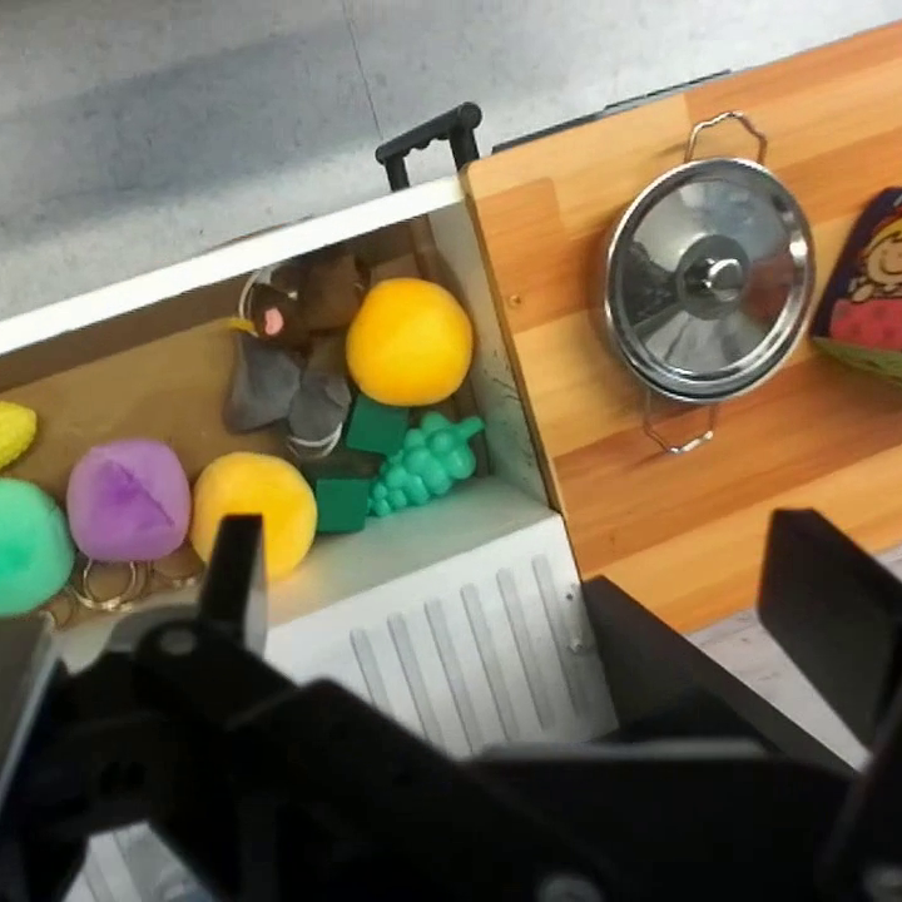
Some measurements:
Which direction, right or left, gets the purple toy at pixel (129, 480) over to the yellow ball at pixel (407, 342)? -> Right
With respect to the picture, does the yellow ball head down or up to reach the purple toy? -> Down
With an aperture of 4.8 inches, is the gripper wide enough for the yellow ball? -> Yes
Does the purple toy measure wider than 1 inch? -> Yes
